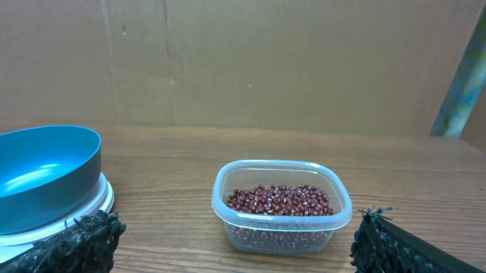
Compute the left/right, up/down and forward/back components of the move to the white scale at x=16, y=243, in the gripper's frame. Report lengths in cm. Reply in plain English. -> You'd move 24.0 cm to the left, 14.1 cm down and 11.6 cm forward.
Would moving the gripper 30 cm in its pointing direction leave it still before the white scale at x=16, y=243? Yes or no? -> No.
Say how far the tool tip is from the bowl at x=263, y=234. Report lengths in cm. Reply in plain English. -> I'd put it at 18.8 cm.
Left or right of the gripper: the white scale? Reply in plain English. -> Left, that's it.
